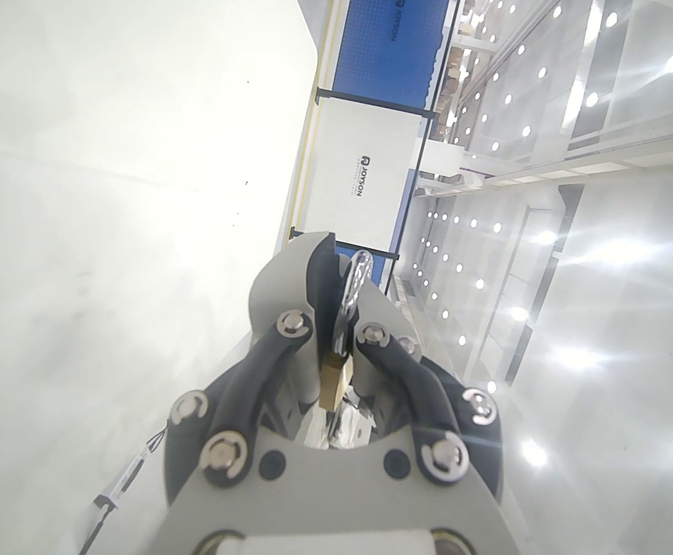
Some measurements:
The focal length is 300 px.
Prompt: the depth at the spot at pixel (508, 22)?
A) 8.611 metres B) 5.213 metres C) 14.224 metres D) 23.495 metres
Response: B

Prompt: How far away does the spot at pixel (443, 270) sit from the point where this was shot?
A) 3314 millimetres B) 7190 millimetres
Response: B

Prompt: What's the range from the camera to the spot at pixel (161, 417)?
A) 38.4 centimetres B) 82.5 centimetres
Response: A

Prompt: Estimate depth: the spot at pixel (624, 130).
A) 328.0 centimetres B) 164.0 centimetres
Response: A

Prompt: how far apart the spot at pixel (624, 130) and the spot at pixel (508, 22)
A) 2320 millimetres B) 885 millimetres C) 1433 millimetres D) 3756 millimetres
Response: D

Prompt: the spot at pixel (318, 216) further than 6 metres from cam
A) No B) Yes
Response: A

